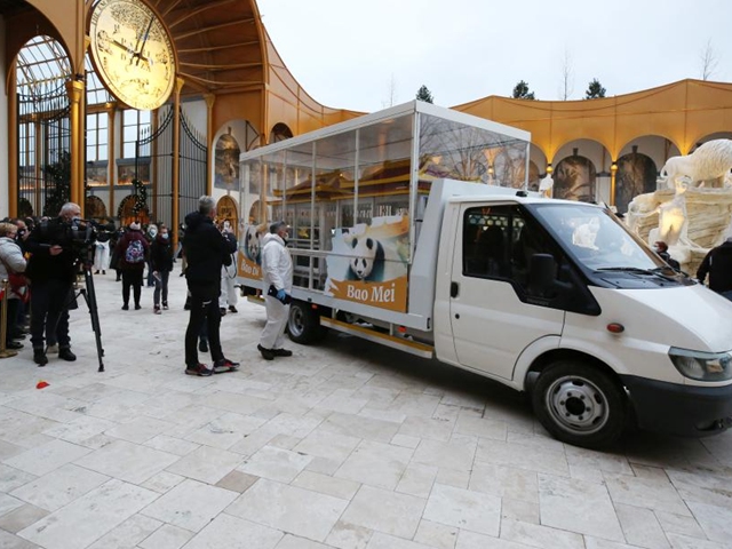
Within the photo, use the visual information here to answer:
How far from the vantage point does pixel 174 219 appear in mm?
18393

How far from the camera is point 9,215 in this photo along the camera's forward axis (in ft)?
46.0

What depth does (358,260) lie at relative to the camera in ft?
18.4

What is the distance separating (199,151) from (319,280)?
16.3 meters

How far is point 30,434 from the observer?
3698mm

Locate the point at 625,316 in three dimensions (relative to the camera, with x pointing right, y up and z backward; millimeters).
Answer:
(1847, -297, -3367)

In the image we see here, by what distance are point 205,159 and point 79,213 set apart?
1583 centimetres

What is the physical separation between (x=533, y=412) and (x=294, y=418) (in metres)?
2.20

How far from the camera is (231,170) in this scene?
74.8 feet

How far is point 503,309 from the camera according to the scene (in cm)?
408

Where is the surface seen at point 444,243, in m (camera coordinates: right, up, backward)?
(0.76, 0.31, -4.61)

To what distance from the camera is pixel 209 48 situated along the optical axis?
1919 cm

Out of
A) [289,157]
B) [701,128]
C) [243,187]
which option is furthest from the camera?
[701,128]

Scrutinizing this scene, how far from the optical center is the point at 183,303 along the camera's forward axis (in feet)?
34.4

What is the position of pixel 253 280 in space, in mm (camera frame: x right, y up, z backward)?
(-1851, -102, -7774)

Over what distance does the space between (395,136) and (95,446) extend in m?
4.04

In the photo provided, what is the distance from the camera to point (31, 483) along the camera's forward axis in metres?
2.99

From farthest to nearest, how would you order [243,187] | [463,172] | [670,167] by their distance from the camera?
[670,167]
[243,187]
[463,172]

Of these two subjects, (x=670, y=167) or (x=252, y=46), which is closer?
(x=670, y=167)

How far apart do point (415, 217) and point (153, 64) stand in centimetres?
1412

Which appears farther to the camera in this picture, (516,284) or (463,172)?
(463,172)

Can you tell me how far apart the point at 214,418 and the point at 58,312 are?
3.07m
